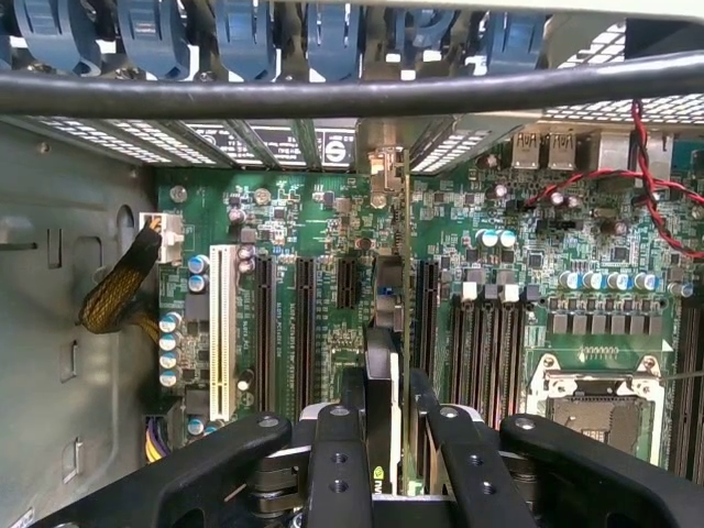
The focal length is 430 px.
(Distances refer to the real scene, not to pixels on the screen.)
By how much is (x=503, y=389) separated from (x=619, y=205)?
0.12 m

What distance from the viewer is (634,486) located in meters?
0.08

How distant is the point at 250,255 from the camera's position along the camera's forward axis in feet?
0.71

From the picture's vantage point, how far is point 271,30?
9.8cm

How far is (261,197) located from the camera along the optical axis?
21.9cm

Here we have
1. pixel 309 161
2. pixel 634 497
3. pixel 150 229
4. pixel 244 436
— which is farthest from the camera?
pixel 309 161

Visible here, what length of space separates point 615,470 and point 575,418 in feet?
0.55

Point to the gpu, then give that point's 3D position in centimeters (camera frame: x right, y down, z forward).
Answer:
[381,369], at (0.9, 3.2, 13.8)

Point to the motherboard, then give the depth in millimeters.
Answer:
(518, 220), 225 millimeters

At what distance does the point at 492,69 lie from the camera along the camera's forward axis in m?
0.10

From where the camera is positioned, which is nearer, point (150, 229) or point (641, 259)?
point (150, 229)

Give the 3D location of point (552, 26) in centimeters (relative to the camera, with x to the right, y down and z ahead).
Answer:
(4.9, -5.9, 10.4)

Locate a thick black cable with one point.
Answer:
(329, 92)

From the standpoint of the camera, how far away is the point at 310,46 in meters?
0.10

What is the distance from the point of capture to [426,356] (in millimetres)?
223

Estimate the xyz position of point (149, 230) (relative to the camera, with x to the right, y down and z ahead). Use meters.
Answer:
(-0.083, -0.016, 0.176)

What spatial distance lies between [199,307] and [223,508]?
5.59 inches

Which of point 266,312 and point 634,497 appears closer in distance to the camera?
point 634,497

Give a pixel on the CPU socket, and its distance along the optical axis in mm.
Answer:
(601, 404), 231 mm

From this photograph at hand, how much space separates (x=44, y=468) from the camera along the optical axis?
0.493 feet

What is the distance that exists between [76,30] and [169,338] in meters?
0.15
